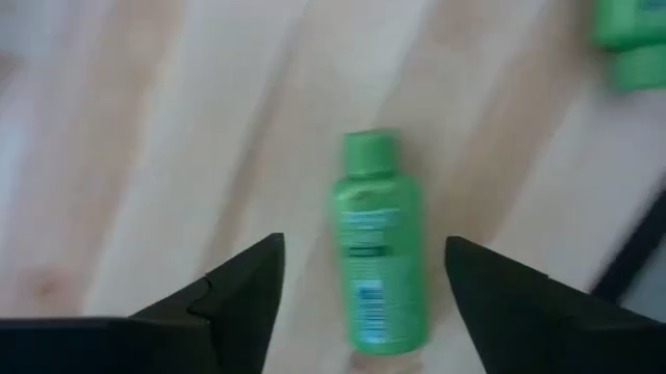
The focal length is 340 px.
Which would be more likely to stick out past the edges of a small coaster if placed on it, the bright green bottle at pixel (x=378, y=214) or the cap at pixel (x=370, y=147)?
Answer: the bright green bottle
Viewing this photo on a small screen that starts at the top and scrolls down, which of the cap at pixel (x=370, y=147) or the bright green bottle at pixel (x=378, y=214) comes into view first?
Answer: the cap
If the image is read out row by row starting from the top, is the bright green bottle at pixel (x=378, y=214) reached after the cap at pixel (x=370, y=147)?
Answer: yes
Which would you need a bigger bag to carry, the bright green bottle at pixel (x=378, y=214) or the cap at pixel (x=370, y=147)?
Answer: the bright green bottle
